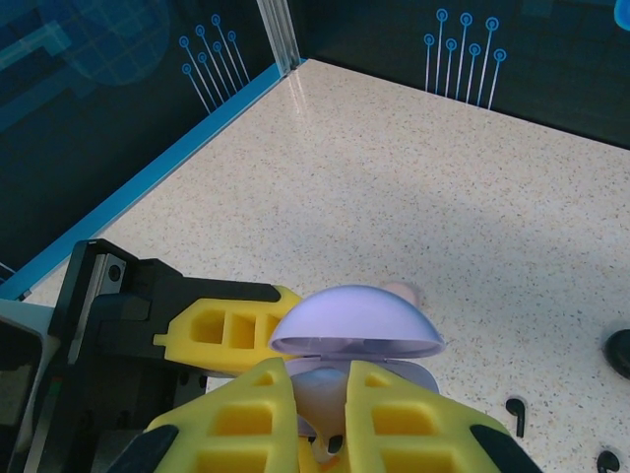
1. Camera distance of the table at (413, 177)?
54.4 centimeters
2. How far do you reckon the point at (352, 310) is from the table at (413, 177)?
47.5 centimeters
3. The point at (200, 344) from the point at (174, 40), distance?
66.4 centimeters
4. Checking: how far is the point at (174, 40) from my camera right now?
63.4 centimeters
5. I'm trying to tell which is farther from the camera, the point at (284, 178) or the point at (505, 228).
The point at (284, 178)
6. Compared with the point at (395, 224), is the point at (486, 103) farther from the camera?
Yes
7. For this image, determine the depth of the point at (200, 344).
11.5 centimeters
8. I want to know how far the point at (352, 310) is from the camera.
9.9 centimeters
